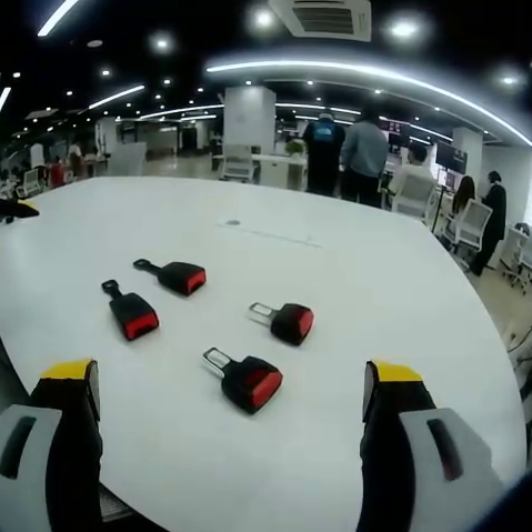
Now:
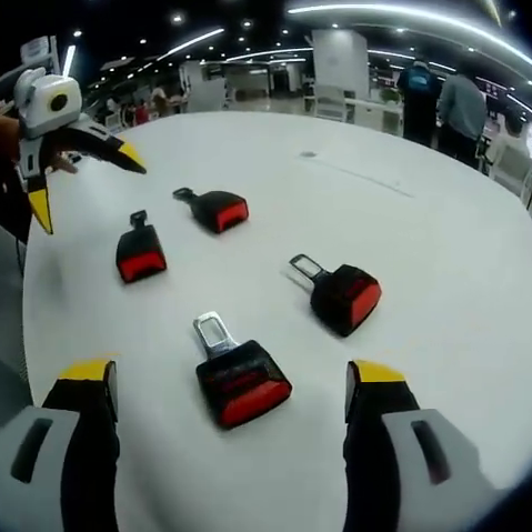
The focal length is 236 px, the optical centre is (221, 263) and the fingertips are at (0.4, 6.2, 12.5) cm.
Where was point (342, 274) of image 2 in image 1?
[287, 309]
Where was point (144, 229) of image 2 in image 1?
[129, 296]
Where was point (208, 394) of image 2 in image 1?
[233, 395]
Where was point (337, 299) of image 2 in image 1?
[289, 322]
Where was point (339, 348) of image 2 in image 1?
[297, 351]
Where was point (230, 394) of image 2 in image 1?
[251, 386]
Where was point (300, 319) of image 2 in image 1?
[266, 341]
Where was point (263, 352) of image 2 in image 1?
[260, 360]
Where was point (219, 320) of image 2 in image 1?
[219, 350]
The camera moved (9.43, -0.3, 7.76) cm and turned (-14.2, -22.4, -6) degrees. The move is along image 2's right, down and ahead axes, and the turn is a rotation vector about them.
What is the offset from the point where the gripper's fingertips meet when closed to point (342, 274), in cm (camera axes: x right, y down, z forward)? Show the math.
Match in image 1: (287, 309)
Lens distortion: too large to triangulate
Depth by eye: about 17.8 cm
Right of the camera: about 10.1 cm
Down from the camera: about 0.9 cm
From the fingertips = (right, down, depth) - fingertips = (10.1, 0.9, 17.8) - (0.4, 6.2, 12.5) = (9.7, -5.3, 5.3) cm
Between the fingers? no
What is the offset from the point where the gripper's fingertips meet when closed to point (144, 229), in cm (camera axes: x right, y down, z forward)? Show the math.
Match in image 1: (129, 296)
Lens distortion: small
With the camera's turn undone = (129, 296) rotated by (14.2, 22.4, 6) degrees = (226, 232)
Shift in x = 226 - 144 = 82 px
Pixels from centre = 226 - 221 = 5 px
Depth = (focal length * move right - pixels from centre * move ahead) / shift = (236 * 9.43 - 5 * 7.76) / 82 = (2225.48 - 38.8) / 82 = 2186.68 / 82 = 26.7 cm
Right of the camera: about -9.1 cm
Down from the camera: about -4.1 cm
From the fingertips = (right, down, depth) - fingertips = (-9.1, -4.1, 26.7) - (0.4, 6.2, 12.5) = (-9.5, -10.3, 14.2) cm
Between the fingers? no
